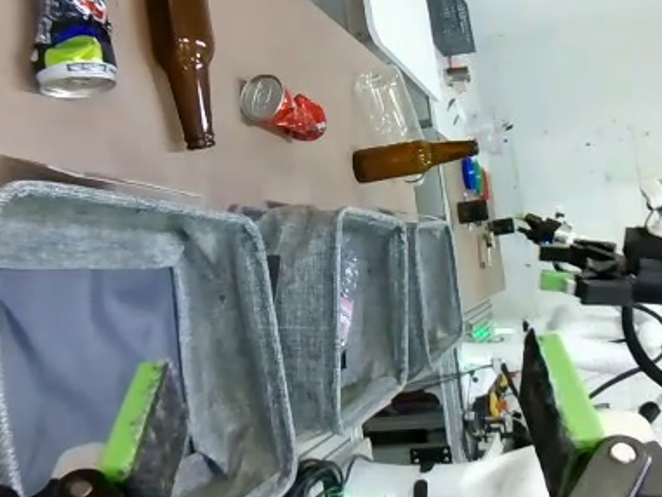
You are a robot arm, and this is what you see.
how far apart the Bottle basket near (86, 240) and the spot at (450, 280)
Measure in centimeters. 86.4 cm
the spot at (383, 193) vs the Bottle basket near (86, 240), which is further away The spot at (383, 193)
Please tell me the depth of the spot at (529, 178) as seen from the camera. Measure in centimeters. 362.6 cm
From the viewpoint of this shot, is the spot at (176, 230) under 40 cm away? Nope
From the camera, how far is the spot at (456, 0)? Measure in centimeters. 212.7 cm
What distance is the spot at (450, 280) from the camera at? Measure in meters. 1.178 m
